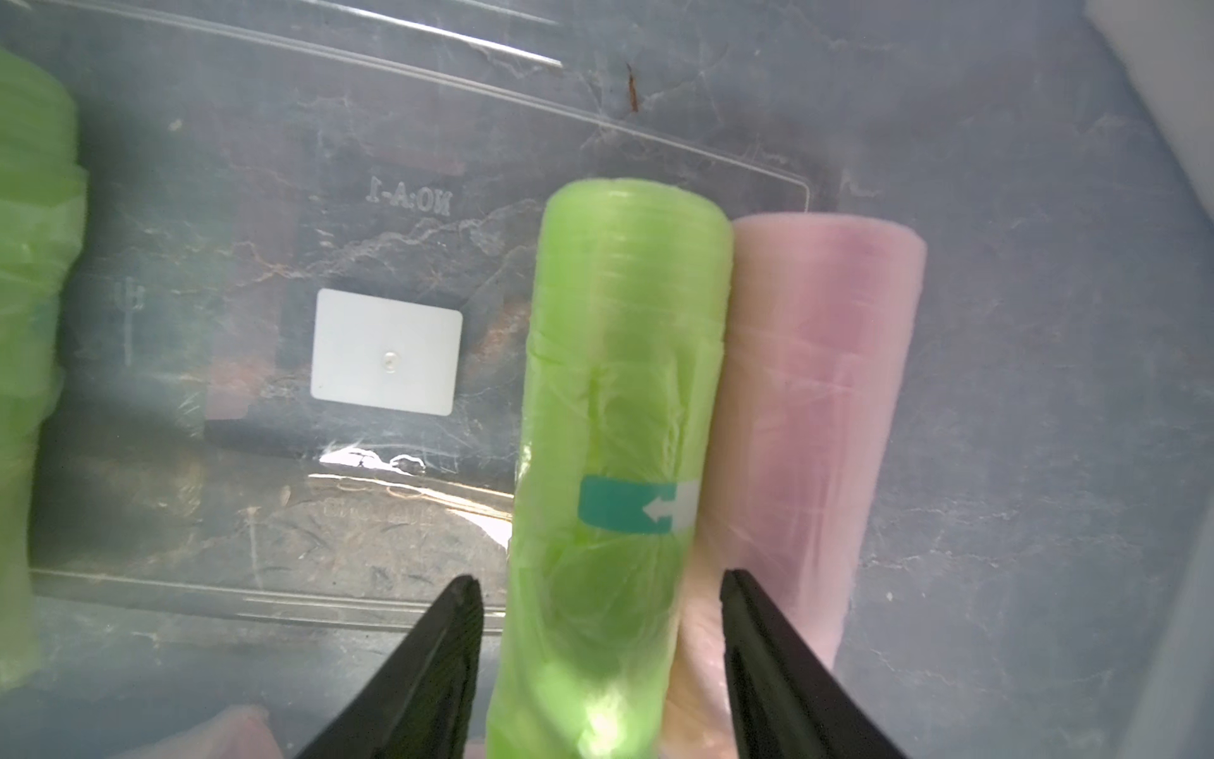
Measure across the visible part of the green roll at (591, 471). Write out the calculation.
Physical span ~ 4.2 cm
Edge pixels: (518, 464), (698, 483)
Span in pixels = sqrt((698 - 518)**2 + (483 - 464)**2) = 181 px
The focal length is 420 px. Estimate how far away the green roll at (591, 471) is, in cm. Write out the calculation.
Depth = focal length * physical span / span in pixels = 420 * 4.2 / 181 = 9.7 cm
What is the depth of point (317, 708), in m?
0.14
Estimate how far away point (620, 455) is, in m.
0.09
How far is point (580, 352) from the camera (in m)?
0.09
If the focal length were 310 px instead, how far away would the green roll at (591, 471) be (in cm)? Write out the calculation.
Depth = focal length * physical span / span in pixels = 310 * 4.2 / 181 = 7.2 cm
